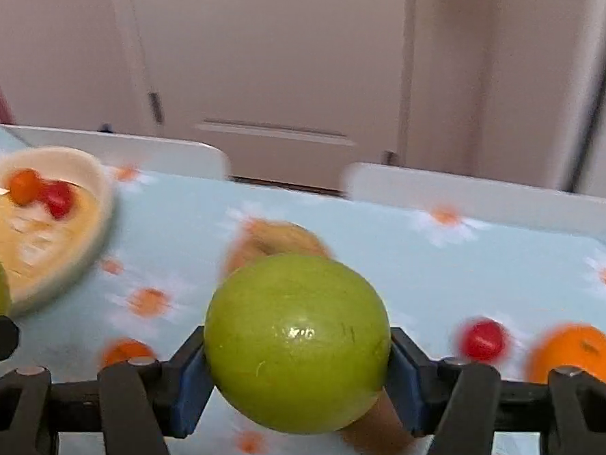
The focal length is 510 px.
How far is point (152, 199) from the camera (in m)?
0.433
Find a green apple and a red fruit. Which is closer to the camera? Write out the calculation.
Green apple: pixel (297, 332), depth ≈ 11.1 cm
Red fruit: pixel (484, 341), depth ≈ 28.6 cm
Comparison: 11.1 < 28.6
Closer to the camera: green apple
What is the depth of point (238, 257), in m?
0.299
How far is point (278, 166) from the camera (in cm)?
157.5
